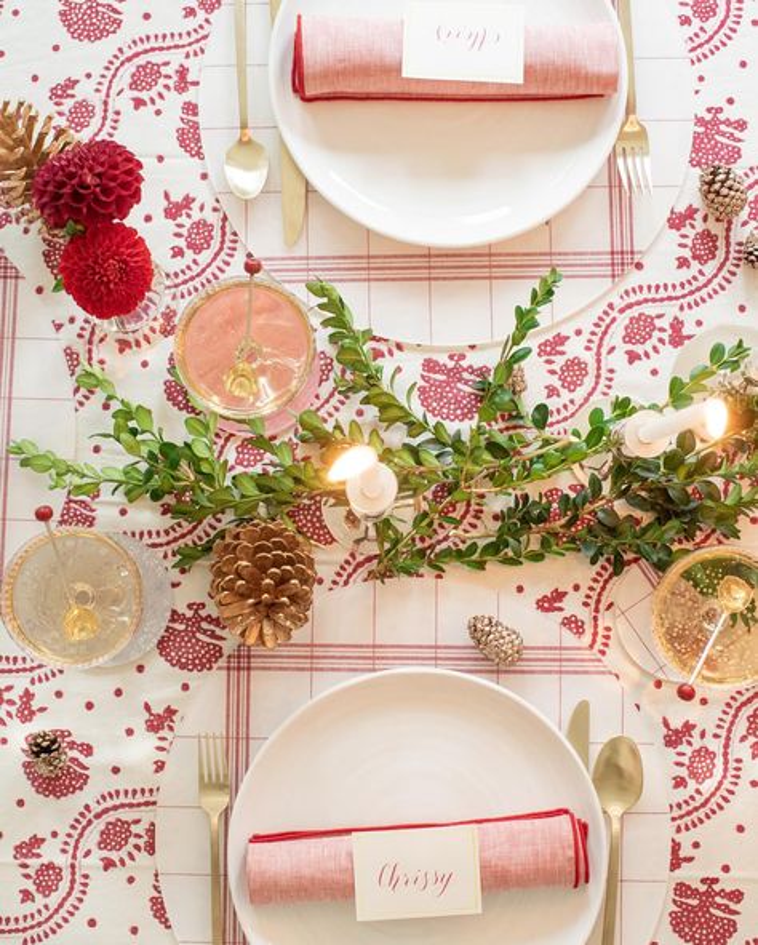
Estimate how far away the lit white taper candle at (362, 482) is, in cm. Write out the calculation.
Edge pixels: (341, 451), (389, 511)
True span ≈ 7.0 cm
Span in the image = √((389 − 341)² + (511 − 451)²) = 77 px
Focal length ≈ 1110 px
Depth = focal length × true span ÷ span in the image = 1110 × 7.0 ÷ 77 = 100.9 cm
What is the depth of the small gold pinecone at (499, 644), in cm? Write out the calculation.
Edge pixels: (467, 624), (521, 657)
True span ≈ 6.4 cm
Span in the image = √((521 − 467)² + (657 − 624)²) = 63 px
Depth = focal length × true span ÷ span in the image = 1110 × 6.4 ÷ 63 = 112.8 cm
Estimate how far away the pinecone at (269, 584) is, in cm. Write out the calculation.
Edge pixels: (265, 521), (265, 649)
True span ≈ 12.2 cm
Span in the image = 649 − 521 = 128 px
Depth = focal length × true span ÷ span in the image = 1110 × 12.2 ÷ 128 = 105.8 cm
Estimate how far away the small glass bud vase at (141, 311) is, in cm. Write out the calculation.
Edge pixels: (102, 331), (163, 271)
True span ≈ 9.1 cm
Span in the image = √((163 − 102)² + (331 − 271)²) = 86 px
Depth = focal length × true span ÷ span in the image = 1110 × 9.1 ÷ 86 = 117.5 cm
